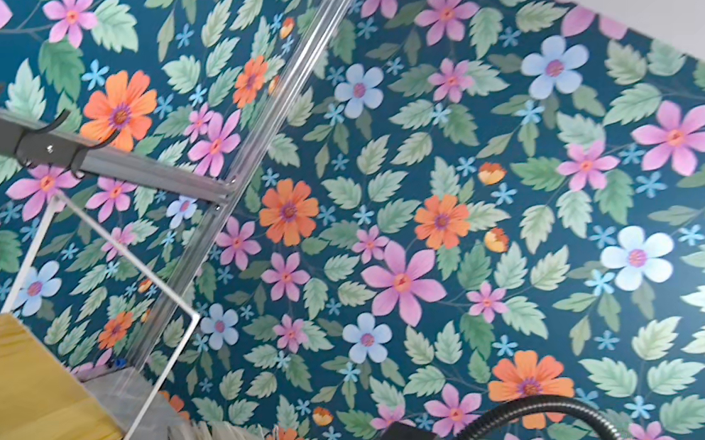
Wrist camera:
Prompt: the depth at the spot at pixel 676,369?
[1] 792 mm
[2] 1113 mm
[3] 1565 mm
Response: 1

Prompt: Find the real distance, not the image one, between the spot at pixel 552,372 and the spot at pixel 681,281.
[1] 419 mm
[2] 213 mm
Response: 2

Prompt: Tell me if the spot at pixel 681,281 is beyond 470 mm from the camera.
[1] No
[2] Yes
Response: 2

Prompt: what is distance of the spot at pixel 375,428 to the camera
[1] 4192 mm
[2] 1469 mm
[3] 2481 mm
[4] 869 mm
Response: 4

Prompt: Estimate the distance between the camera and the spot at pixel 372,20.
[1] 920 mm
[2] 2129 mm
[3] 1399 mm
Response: 1

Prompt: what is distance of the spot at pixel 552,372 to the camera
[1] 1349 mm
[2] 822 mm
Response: 2

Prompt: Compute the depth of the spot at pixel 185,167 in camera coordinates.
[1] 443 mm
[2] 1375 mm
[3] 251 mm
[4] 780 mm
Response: 4

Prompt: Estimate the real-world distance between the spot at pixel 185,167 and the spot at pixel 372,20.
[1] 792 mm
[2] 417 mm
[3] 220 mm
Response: 2

